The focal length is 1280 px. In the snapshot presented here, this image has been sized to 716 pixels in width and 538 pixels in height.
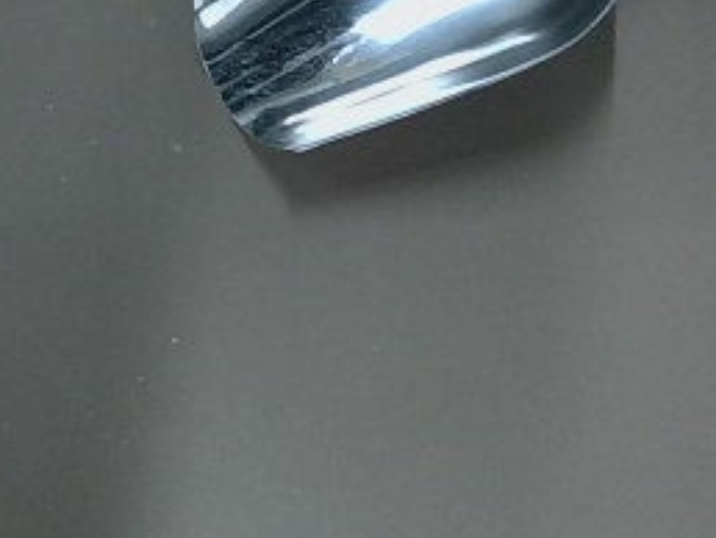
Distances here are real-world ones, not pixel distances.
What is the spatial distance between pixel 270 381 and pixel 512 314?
0.264 feet

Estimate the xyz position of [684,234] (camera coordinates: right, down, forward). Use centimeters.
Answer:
(10.6, -1.2, 42.0)

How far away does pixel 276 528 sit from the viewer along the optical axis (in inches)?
16.23

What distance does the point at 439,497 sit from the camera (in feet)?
1.357

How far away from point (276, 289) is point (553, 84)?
0.114m

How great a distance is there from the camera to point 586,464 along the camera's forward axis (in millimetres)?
415

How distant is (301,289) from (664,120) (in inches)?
5.18

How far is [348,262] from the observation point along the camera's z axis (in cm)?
41.7

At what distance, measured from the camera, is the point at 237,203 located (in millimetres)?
418

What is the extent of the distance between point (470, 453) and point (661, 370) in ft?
0.219

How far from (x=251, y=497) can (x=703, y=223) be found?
170 mm

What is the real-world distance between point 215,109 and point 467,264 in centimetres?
9.7

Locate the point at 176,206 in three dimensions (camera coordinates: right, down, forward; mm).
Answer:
(-59, -20, 417)

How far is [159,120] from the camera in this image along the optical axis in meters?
0.419

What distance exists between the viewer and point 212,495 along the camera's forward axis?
1.353 feet

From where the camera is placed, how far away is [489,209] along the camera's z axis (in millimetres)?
419

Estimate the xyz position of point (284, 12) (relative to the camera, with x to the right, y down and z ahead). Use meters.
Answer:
(-0.023, -0.082, 0.402)

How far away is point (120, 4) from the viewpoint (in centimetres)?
42.1
